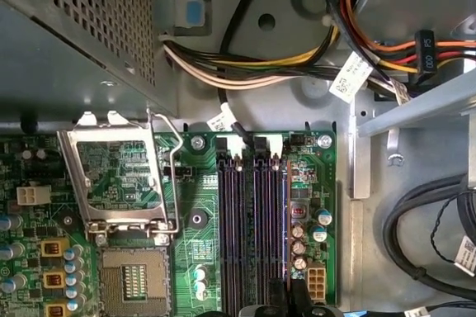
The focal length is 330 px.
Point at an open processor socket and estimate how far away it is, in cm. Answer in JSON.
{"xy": [133, 281], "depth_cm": 19.0}
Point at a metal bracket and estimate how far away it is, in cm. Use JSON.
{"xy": [359, 149], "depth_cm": 19.2}
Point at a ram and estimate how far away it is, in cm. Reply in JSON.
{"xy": [286, 232], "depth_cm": 18.3}
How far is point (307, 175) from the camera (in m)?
0.188
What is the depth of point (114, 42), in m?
0.109
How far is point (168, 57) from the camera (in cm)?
17.2
